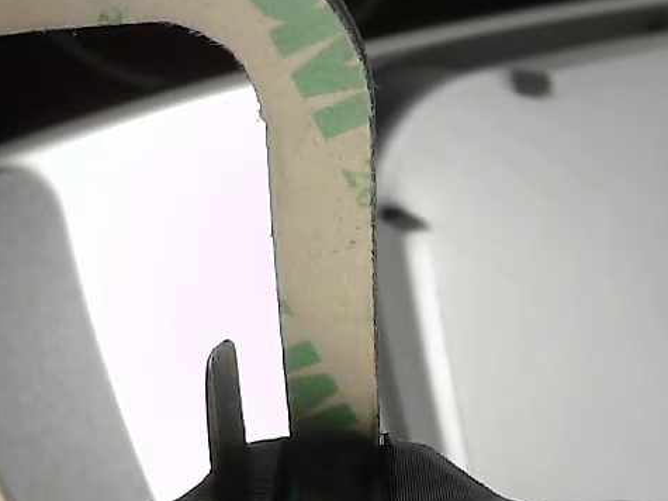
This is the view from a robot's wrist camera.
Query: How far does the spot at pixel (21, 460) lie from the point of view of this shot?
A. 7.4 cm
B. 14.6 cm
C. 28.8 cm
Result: C
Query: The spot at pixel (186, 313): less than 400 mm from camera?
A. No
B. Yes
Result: B
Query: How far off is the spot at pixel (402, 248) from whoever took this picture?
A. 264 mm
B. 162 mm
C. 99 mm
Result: A
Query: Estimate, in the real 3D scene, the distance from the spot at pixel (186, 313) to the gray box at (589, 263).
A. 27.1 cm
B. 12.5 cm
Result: B
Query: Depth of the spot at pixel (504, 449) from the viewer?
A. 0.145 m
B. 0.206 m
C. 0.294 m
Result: C
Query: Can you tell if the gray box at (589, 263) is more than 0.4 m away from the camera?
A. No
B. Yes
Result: A
